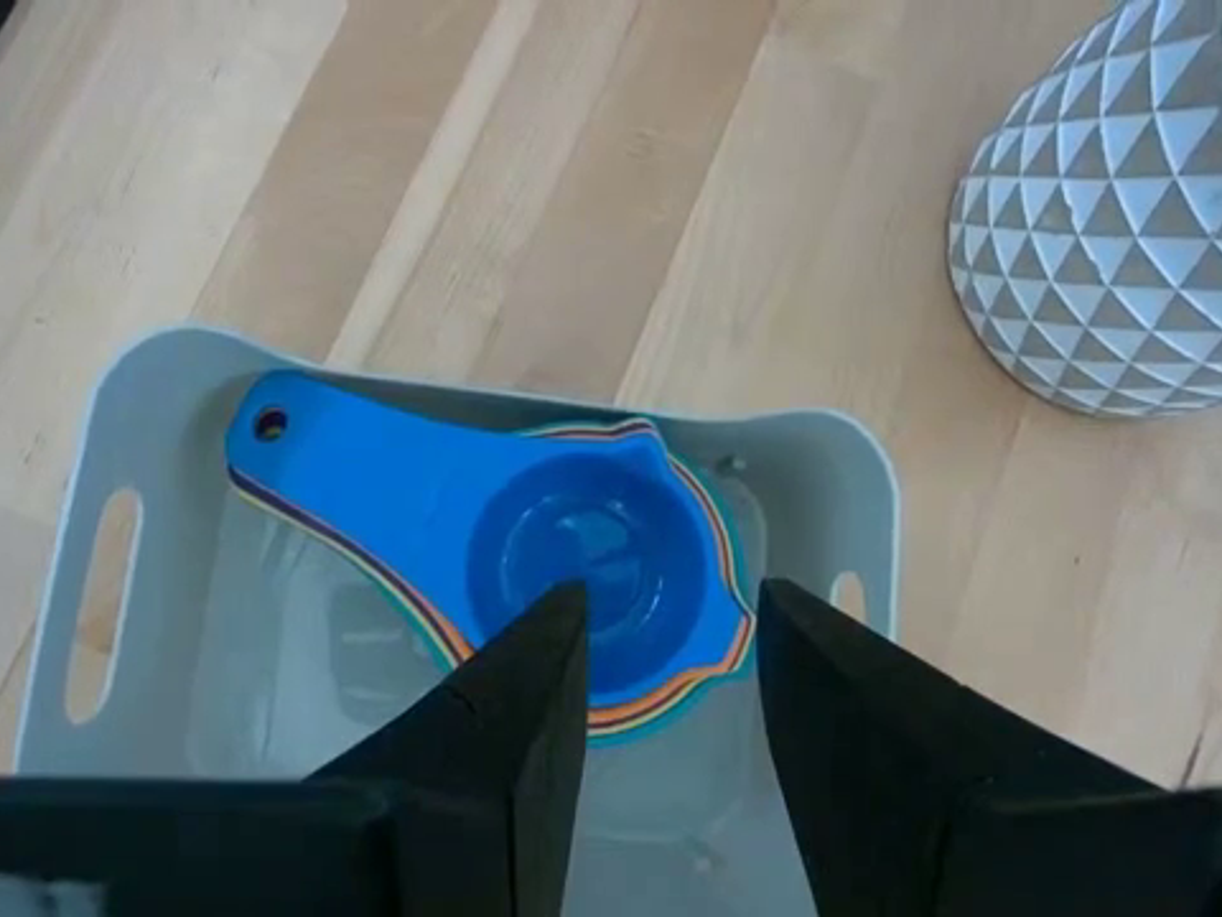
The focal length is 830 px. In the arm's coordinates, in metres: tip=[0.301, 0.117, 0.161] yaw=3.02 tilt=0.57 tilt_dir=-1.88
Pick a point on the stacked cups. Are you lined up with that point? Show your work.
Stacked cups: pixel (586, 551)
Spot straight below the gripper: (566, 631)
Gap right in the image ~ 0.001 m
Gap up in the image ~ 0.019 m
Image right, in the arm's axes = (cos(yaw), sin(yaw)) = (cos(3.02), sin(3.02)) = (-0.993, 0.121)
Image up, in the arm's axes = (-sin(yaw), cos(yaw)) = (-0.121, -0.993)
Move = gap right * image right + gap up * image up = 0.001 * (-0.993, 0.121) + 0.019 * (-0.121, -0.993) = (-0.003, -0.019) m
Target = tip + move = (0.301, 0.117) + (-0.003, -0.019) = (0.298, 0.098) m
Length of the move = sqrt((-0.003)**2 + (-0.019)**2) = 0.019 m
Lined up (within 0.02 m)? 0.019 < 0.02, so yes
